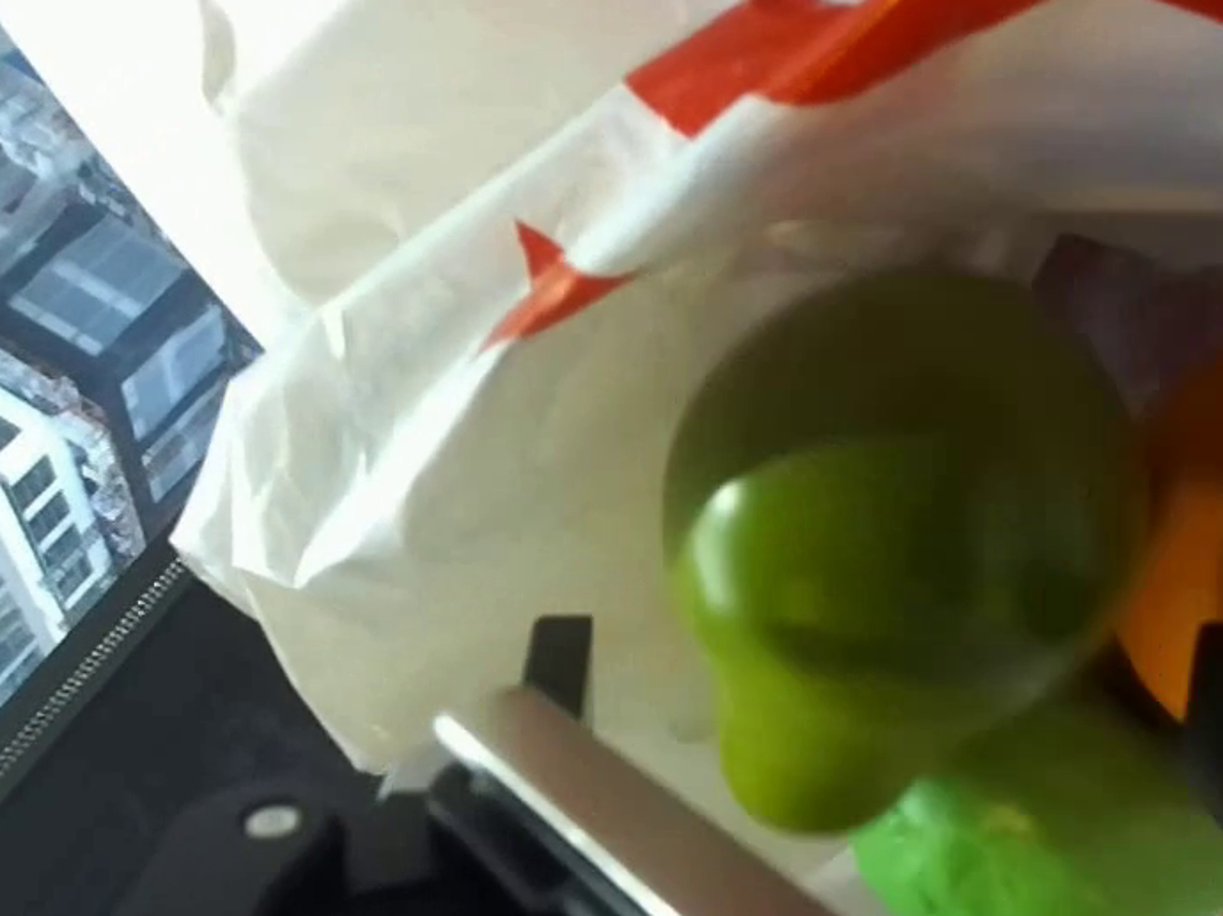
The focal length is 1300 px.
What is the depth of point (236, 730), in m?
0.957
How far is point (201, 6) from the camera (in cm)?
19.7
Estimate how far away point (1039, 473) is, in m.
0.153
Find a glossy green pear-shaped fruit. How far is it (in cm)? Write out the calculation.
Pixel: (904, 482)
Endpoints: (706, 653), (1097, 369)
Apparent span = √((1097 - 706)² + (653 - 369)²) = 483 px
Real span ≈ 6.0 cm
Depth = focal length × real span / apparent span = 1300 × 6.0 / 483 = 16.1 cm
